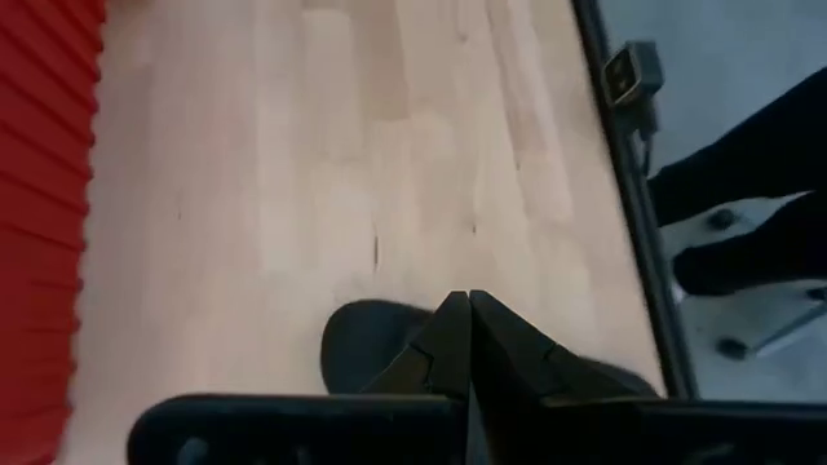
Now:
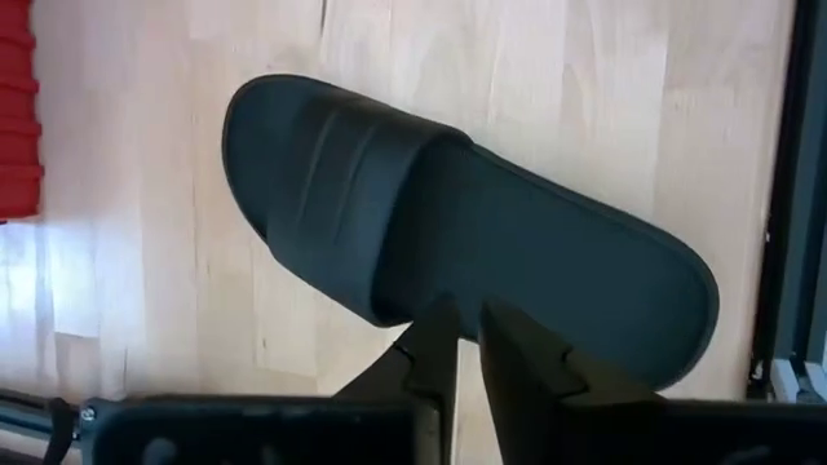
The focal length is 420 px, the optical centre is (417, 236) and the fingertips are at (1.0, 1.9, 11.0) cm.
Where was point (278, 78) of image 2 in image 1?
[348, 305]
